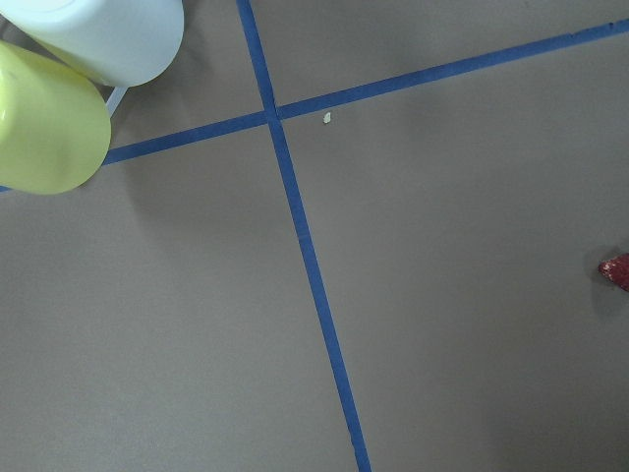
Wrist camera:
what depth is the surface at (523, 57) at
(in cm)
Answer: 33.9 cm.
How far is the surface at (128, 236) from me, looking through this camera? (in cm)
Answer: 33.6 cm.
What's the distance from my viewpoint to the surface at (91, 444)? (in cm)
Answer: 34.5 cm.
